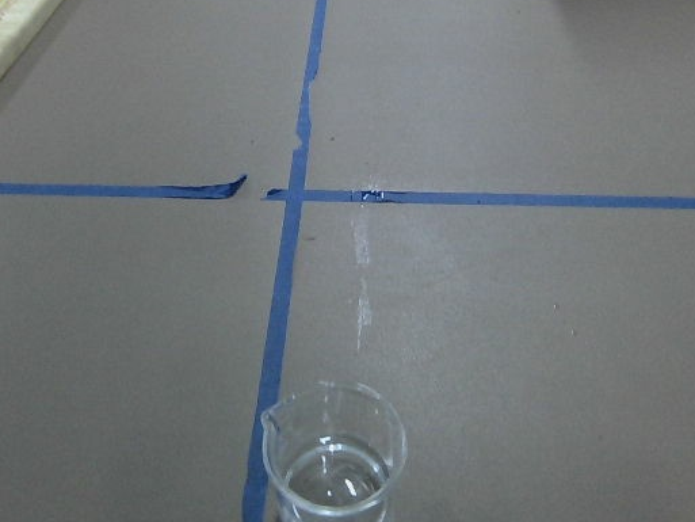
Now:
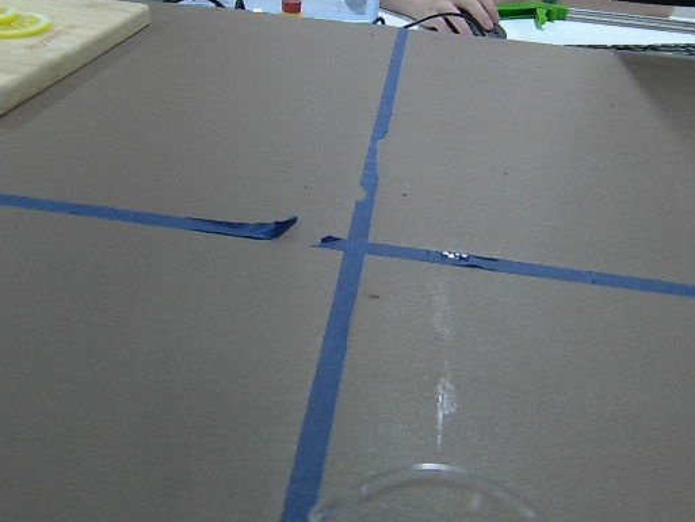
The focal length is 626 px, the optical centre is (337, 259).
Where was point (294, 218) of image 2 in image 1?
[244, 177]
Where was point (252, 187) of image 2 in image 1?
[207, 148]
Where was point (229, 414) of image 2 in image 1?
[213, 346]
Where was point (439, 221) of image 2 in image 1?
[362, 161]
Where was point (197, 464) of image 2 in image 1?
[196, 383]
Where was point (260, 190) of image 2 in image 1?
[214, 150]
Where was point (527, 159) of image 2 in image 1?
[439, 85]
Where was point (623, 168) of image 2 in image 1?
[521, 84]
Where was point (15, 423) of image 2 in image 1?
[68, 372]
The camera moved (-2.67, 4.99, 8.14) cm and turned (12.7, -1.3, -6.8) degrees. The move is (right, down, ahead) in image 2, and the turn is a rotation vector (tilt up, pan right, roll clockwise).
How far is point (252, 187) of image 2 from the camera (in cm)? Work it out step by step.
Match in image 1: (207, 148)
Lens distortion: small
Without the rotation = (207, 148) rotated by (-12.7, 1.3, 6.8) degrees = (229, 274)
Disparity in y = 274 − 187 = 87 px
Pixels from centre = 274 − 259 = 15 px
Depth = (focal length × move down − pixels from centre × move ahead) / disparity = (626 × 4.99 − 15 × 8.14) / 87 = (3123.74 − 122.1) / 87 = 3001.64 / 87 = 34.5 cm
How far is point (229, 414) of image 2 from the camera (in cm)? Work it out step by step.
Match in image 1: (213, 346)
Lens distortion: small
Without the rotation = (213, 346) rotated by (-12.7, 1.3, 6.8) degrees = (203, 478)
Disparity in y = 478 − 414 = 64 px
Pixels from centre = 478 − 259 = 219 px
Depth = (focal length × move down − pixels from centre × move ahead) / disparity = (626 × 4.99 − 219 × 8.14) / 64 = (3123.74 − 1782.66) / 64 = 1341.08 / 64 = 21.0 cm
